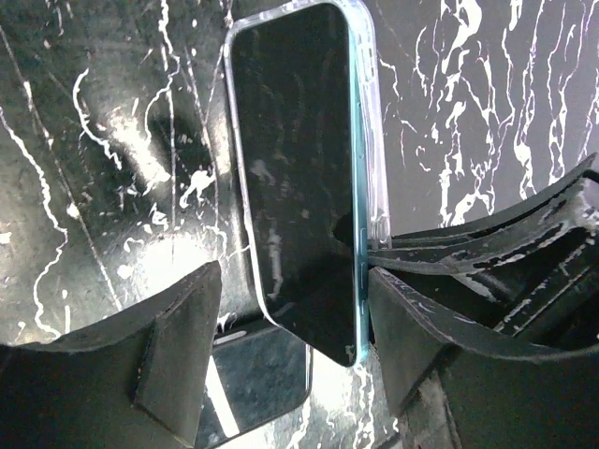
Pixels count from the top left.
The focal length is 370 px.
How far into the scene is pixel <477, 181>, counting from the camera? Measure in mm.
296 mm
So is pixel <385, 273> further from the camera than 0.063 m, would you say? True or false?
true
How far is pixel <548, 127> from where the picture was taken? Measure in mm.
328 mm
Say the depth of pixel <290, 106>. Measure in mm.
143 mm
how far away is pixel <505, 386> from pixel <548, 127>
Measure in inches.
14.0 in
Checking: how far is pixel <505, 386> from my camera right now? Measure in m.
0.054 m
